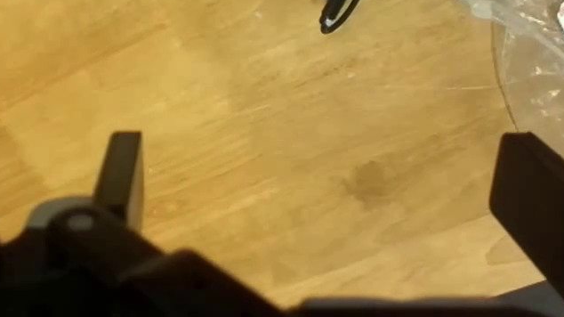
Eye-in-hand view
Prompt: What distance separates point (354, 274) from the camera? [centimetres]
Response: 53.0cm

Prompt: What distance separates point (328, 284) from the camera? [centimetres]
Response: 53.6cm

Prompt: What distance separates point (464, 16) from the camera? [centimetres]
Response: 43.7cm

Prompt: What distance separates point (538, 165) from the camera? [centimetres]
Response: 14.9cm

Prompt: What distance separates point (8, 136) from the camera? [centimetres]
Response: 48.9cm

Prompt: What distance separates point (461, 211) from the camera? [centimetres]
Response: 50.1cm

